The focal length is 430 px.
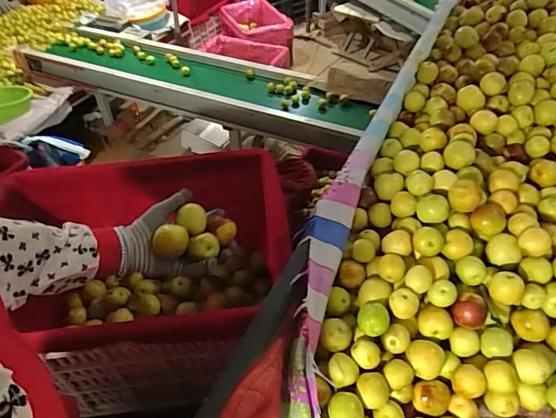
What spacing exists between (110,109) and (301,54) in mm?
1139

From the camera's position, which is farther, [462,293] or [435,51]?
[435,51]

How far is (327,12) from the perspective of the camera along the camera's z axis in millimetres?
2369

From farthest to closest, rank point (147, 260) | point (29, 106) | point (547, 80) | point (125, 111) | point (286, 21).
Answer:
point (286, 21) → point (125, 111) → point (29, 106) → point (547, 80) → point (147, 260)

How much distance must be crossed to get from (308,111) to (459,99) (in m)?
0.912

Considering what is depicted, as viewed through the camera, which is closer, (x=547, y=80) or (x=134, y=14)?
(x=547, y=80)

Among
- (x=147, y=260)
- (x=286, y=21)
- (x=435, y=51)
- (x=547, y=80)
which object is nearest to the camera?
(x=147, y=260)

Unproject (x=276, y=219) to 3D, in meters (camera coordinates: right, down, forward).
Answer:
(-0.003, 0.016, 0.683)

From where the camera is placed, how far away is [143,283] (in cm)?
80.4

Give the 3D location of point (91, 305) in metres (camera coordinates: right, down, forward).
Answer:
(-0.354, 0.182, 0.813)

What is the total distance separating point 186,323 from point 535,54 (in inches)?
26.97

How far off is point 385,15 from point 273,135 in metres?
0.944

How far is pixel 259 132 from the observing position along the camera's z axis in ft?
5.120

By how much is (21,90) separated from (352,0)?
157.3 cm

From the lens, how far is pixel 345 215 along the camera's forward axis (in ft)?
1.919

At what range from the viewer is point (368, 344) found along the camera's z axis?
0.502 metres

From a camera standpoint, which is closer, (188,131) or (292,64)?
(188,131)

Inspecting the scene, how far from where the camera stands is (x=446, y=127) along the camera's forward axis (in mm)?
666

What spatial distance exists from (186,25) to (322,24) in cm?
77.1

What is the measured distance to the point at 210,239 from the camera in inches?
23.08

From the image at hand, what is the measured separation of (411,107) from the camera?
73.2 cm

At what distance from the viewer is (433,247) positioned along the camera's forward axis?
0.534 metres

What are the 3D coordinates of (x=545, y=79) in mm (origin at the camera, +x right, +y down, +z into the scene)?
(433, -210, 695)
